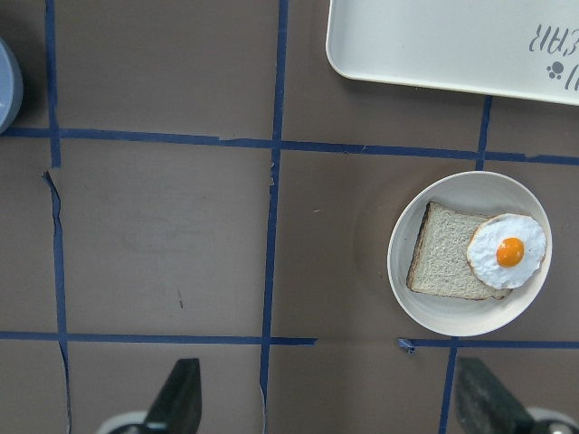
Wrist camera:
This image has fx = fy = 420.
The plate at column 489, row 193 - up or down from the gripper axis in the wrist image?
up
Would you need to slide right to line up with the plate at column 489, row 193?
yes
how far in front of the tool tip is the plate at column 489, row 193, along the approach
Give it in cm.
~34.1 centimeters
